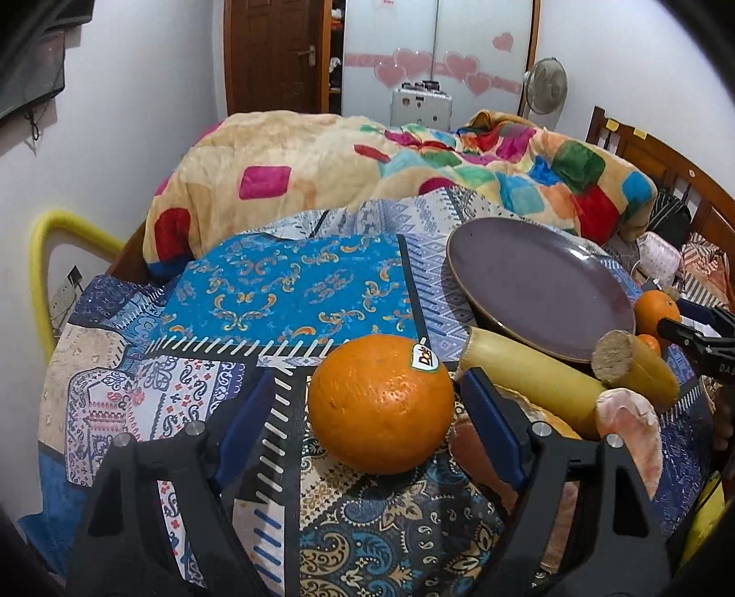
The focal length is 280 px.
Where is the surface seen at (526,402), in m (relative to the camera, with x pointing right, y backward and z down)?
(0.072, -0.108, 0.049)

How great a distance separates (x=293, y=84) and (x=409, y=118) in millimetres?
1252

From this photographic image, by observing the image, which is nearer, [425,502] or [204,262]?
[425,502]

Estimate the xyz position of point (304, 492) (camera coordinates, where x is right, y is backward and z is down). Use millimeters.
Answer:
(-31, -110, 95)

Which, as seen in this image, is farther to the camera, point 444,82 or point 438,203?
point 444,82

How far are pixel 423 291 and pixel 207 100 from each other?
259.2 centimetres

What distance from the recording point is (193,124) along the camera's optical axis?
1529mm

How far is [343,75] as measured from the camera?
57.90 inches

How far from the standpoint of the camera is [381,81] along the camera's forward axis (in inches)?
59.68

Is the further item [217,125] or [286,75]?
[286,75]

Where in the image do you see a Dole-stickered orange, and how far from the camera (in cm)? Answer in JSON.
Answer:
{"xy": [380, 403], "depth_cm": 9.7}

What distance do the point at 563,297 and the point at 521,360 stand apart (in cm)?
12.6

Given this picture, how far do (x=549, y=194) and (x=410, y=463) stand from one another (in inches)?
25.21

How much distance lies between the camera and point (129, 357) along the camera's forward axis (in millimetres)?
235

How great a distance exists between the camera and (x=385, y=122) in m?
1.717

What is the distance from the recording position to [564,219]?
0.479 meters

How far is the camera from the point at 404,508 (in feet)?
0.349

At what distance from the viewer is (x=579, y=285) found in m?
0.226
